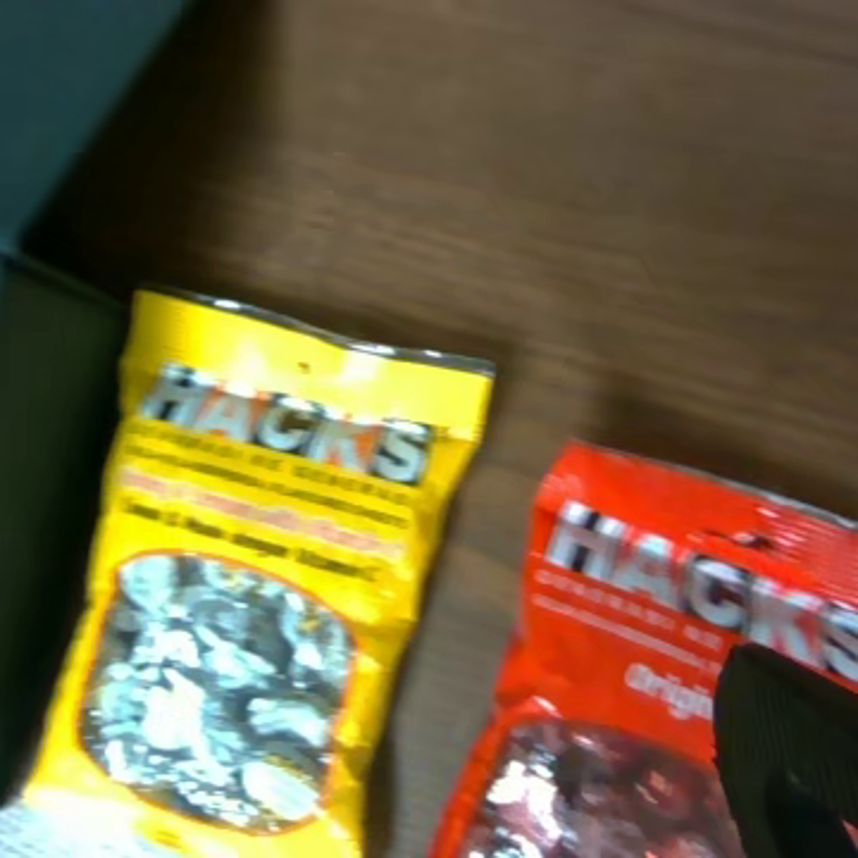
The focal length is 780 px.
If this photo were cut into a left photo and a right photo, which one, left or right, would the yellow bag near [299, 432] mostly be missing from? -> right
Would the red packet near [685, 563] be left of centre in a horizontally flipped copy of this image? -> yes
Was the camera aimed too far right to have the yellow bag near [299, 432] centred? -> yes
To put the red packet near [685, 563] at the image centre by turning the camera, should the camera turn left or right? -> right
